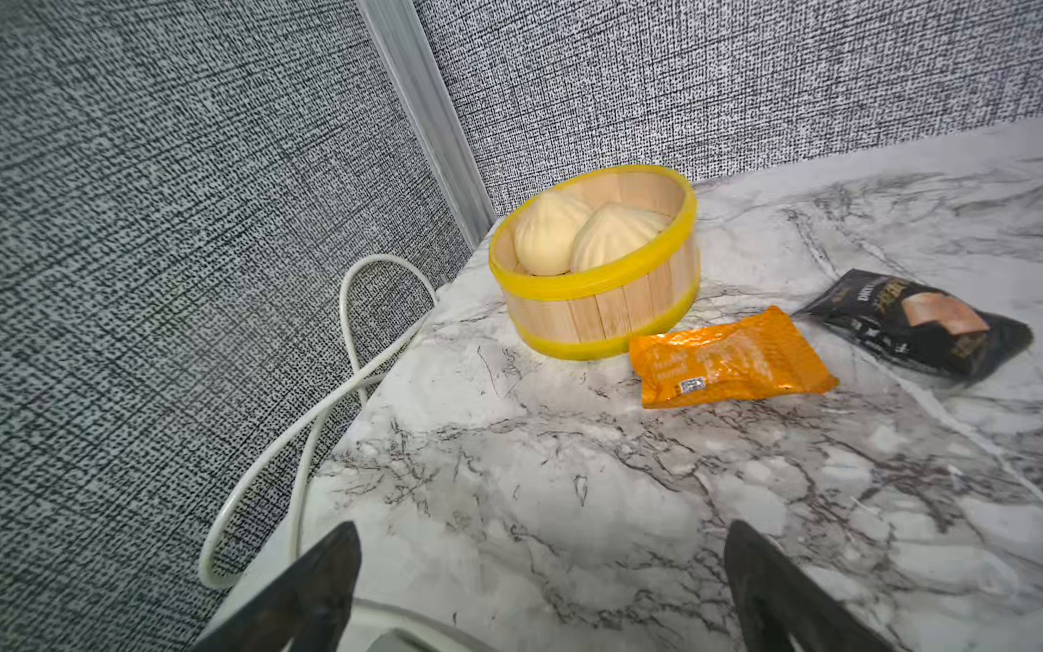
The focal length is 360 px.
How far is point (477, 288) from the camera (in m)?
0.365
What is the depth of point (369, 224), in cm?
38.8
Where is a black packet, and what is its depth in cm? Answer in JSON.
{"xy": [915, 328], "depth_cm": 17.2}
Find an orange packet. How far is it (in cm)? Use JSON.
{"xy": [728, 368], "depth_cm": 19.1}
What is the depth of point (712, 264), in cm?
27.1
